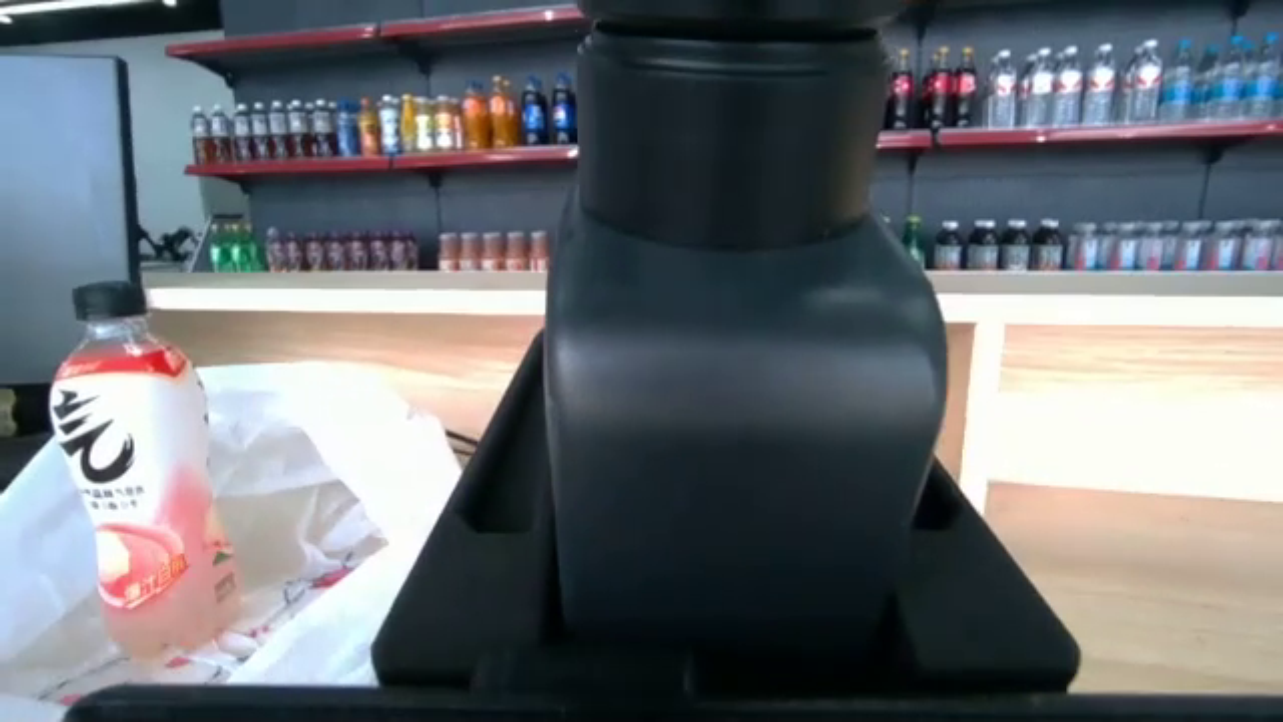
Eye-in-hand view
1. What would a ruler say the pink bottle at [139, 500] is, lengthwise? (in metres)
0.192
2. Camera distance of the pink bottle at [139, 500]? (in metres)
0.346
